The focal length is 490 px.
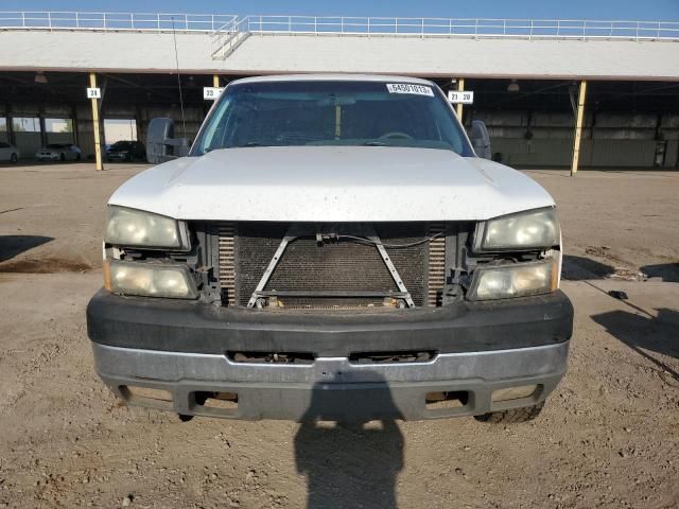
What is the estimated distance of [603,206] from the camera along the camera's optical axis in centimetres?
1320

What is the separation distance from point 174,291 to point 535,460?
6.19 feet

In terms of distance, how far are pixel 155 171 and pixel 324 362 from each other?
4.49 feet

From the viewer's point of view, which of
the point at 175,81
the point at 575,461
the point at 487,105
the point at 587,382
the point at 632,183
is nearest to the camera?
the point at 575,461

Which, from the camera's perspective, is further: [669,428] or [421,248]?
[669,428]

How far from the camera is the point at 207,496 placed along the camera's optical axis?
2.12m

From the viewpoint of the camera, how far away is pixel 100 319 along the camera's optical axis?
1.96m

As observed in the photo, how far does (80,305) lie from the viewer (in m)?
4.56

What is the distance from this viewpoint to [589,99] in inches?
1401

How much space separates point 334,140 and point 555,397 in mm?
2079

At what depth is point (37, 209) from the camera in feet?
36.5

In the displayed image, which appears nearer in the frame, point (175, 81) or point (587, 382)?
point (587, 382)

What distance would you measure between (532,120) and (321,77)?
42.0 metres

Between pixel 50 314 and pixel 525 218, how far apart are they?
4.12 metres

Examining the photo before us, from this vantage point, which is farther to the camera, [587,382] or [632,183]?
[632,183]

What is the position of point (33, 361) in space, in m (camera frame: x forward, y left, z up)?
(3.42, 2.15, -0.75)

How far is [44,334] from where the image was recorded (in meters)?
3.89

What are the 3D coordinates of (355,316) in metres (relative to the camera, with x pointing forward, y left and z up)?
(1.95, -0.07, -0.25)

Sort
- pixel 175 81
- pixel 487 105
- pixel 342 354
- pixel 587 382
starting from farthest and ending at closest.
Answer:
pixel 487 105 > pixel 175 81 > pixel 587 382 > pixel 342 354

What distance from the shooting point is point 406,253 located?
211cm

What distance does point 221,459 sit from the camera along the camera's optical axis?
7.75 feet

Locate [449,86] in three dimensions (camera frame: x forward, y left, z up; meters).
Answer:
(25.62, -5.76, 8.82)

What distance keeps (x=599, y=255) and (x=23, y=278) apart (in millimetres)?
7627
